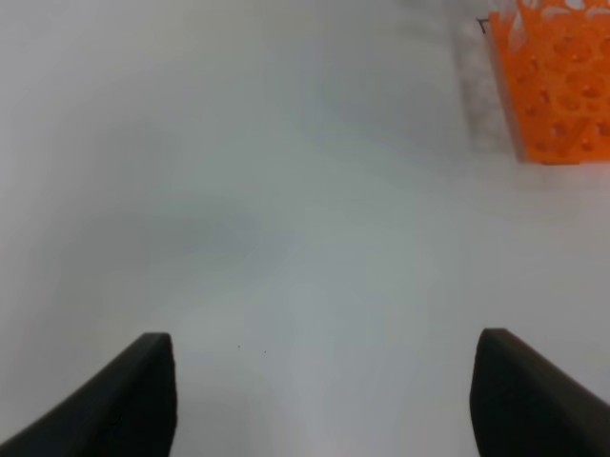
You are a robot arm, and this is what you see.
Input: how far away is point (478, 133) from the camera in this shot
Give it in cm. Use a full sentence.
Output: Seen from the camera, point (478, 133) lies at a depth of 46 centimeters.
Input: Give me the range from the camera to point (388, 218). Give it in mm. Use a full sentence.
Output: Point (388, 218) has a depth from the camera of 418 millimeters.
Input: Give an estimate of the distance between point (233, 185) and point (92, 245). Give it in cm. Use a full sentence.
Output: In the real scene, point (233, 185) and point (92, 245) are separated by 11 centimeters, point to point.
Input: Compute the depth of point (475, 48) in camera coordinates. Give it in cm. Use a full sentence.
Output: Point (475, 48) sits 51 centimeters from the camera.
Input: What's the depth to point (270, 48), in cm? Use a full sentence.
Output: Along the camera's viewing axis, point (270, 48) is 50 centimeters out.
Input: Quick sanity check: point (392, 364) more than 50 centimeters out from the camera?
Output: no
